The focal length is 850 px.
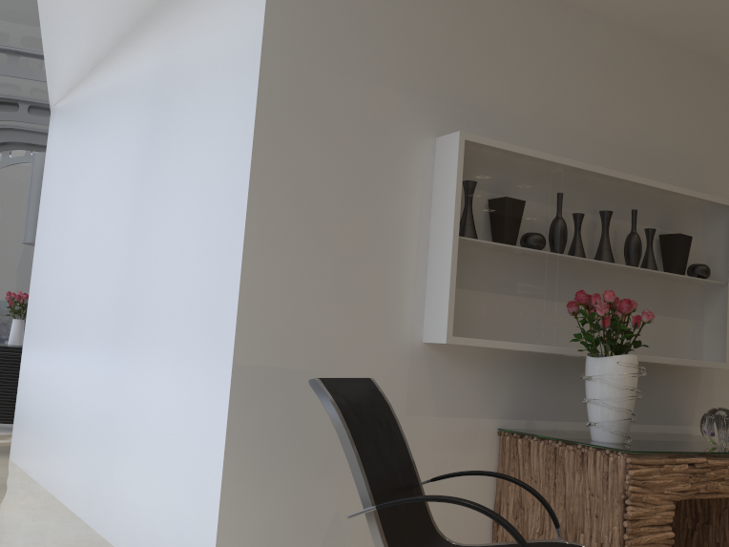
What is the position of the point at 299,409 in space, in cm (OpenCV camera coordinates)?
(-26, 54, 339)

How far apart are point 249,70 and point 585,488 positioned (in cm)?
218

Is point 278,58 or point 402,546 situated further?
point 278,58

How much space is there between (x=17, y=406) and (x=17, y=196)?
490 centimetres

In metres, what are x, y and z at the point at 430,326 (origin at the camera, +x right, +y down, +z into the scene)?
(0.29, 0.23, 3.69)

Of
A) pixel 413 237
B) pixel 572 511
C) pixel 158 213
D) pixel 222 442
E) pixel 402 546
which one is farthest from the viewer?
pixel 158 213

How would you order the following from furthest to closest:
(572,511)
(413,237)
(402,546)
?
1. (413,237)
2. (572,511)
3. (402,546)

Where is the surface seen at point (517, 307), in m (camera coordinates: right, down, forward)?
(0.69, 0.15, 3.81)

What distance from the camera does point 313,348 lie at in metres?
3.44

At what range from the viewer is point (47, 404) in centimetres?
585

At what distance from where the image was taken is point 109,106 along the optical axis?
5.37 m

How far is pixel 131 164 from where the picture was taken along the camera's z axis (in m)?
4.78

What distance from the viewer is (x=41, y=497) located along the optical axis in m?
5.29

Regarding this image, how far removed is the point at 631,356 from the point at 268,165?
5.61 ft

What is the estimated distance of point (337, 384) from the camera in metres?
2.84

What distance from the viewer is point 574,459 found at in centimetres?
352

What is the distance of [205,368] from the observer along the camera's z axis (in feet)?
11.4

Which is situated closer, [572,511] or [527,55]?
[572,511]

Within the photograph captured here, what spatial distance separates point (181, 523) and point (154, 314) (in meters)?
1.07

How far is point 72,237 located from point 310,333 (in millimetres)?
3034

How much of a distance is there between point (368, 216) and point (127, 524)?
6.31 ft

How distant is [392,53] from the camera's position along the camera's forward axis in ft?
12.2

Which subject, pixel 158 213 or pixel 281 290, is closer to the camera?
pixel 281 290
